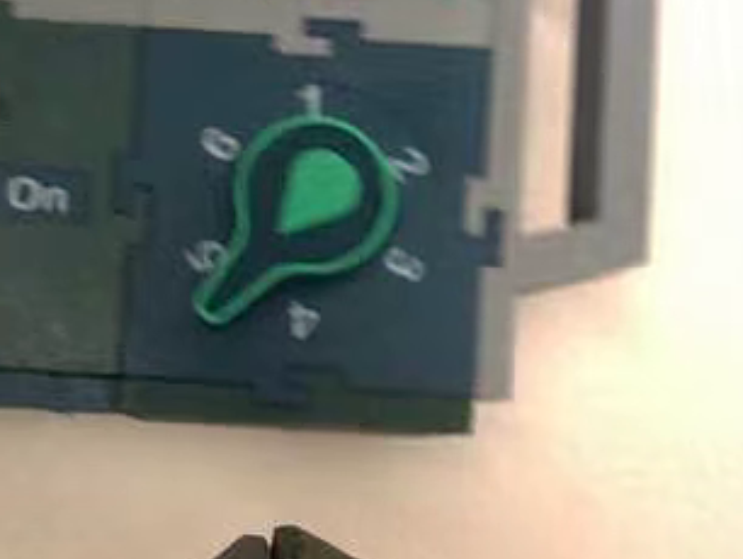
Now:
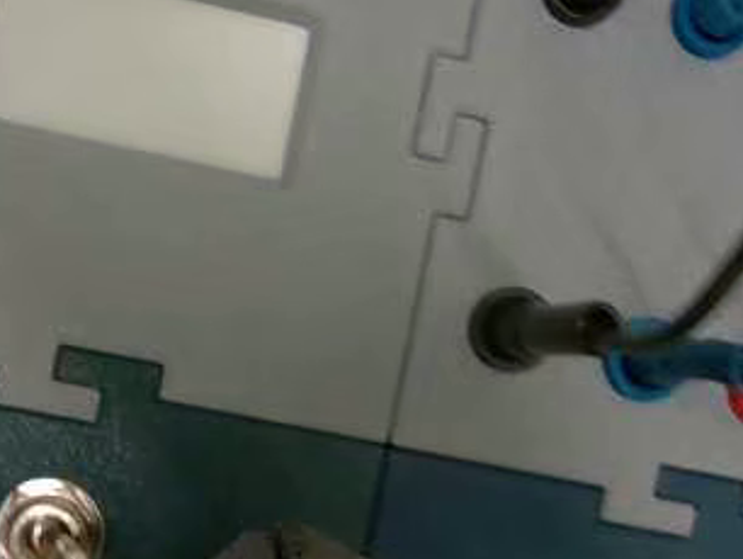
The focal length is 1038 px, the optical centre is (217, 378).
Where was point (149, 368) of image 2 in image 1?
[7, 3]
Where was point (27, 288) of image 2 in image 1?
out of view
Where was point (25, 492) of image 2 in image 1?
out of view
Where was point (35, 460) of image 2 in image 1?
out of view
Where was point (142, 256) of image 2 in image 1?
out of view
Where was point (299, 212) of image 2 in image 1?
out of view
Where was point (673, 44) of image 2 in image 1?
out of view
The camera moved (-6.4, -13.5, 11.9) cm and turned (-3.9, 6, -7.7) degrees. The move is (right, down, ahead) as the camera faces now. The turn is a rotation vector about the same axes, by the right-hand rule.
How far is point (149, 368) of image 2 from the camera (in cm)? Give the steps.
In image 1: (7, 3)
Lens distortion: small
Without the rotation = (7, 3) rotated by (3.9, -6, 7.7) degrees = (-56, -124)
Parallax in y = -124 - 368 = -492 px
Pixels from centre = -124 - 378 = -502 px
Depth = (focal length * move down - pixels from centre * move ahead) / parallax = (1038 * (-13.5) - (-502) * 11.9) / (-492) = (-14013 - (-5973.8)) / (-492) = -8039.2 / (-492) = 16.3 cm
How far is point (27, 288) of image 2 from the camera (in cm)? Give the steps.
In image 1: out of view, so can't triangulate
Depth: about 15.9 cm
